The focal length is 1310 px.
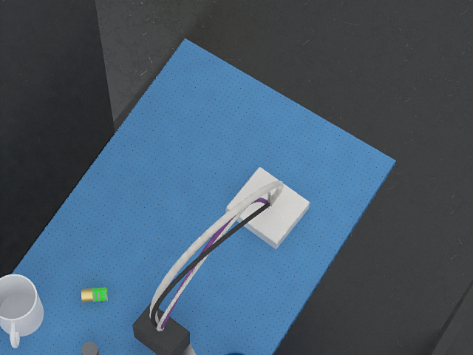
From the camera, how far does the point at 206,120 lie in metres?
2.713

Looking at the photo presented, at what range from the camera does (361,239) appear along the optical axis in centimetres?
347.9

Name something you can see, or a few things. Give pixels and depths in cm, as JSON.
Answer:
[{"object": "mug", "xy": [19, 307], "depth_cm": 255.0}]

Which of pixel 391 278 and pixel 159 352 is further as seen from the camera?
pixel 391 278

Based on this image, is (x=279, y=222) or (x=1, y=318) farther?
(x=279, y=222)

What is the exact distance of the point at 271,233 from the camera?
258.5 centimetres

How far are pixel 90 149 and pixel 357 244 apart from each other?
74.8cm

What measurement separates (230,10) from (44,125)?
2.853 feet

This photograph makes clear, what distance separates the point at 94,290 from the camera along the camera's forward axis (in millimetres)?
2545

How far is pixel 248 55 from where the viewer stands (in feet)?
12.063

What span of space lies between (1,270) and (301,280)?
104.6 centimetres

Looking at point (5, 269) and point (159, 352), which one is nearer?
point (159, 352)

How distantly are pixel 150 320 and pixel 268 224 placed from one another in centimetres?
31.5

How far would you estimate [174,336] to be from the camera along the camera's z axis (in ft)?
8.024

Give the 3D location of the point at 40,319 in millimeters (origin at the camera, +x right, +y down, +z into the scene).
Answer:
(-376, 271, 2521)

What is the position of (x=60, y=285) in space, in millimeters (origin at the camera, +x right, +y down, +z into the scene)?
(-345, 210, 2572)

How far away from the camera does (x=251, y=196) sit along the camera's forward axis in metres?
2.383

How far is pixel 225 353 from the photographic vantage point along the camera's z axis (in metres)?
2.452
